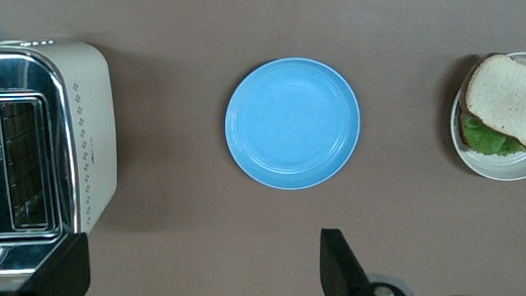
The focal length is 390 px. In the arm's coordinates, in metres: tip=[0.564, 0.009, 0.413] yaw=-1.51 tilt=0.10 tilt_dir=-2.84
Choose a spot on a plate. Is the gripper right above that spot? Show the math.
Plate: pixel (293, 111)
Going straight down, the gripper lands at: (218, 81)
Error right in the picture ~ 0.110 m
Error up in the picture ~ -0.047 m
Picture right, in the arm's axes = (cos(yaw), sin(yaw)) = (cos(-1.51), sin(-1.51)) = (0.061, -0.998)
Picture up, in the arm's axes = (-sin(yaw), cos(yaw)) = (0.998, 0.061)
Move = error right * picture right + error up * picture up = 0.110 * (0.061, -0.998) + (-0.047) * (0.998, 0.061) = (-0.040, -0.113) m
Goal = tip + move = (0.564, 0.009) + (-0.040, -0.113) = (0.524, -0.104) m
Distance to move = sqrt((-0.040)**2 + (-0.113)**2) = 0.120 m
Lined up (within 0.02 m)? 0.120 >= 0.02, so no
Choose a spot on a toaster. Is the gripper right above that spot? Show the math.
Toaster: pixel (14, 114)
Going straight down, the gripper lands at: (218, 81)
Error right in the picture ~ -0.208 m
Error up in the picture ~ 0.000 m
Picture right, in the arm's axes = (cos(yaw), sin(yaw)) = (cos(-1.51), sin(-1.51)) = (0.061, -0.998)
Picture up, in the arm's axes = (-sin(yaw), cos(yaw)) = (0.998, 0.061)
Move = error right * picture right + error up * picture up = -0.208 * (0.061, -0.998) + 0.000 * (0.998, 0.061) = (-0.013, 0.208) m
Goal = tip + move = (0.564, 0.009) + (-0.013, 0.208) = (0.551, 0.217) m
Distance to move = sqrt((-0.013)**2 + 0.208**2) = 0.208 m
Lined up (within 0.02 m)? 0.208 >= 0.02, so no
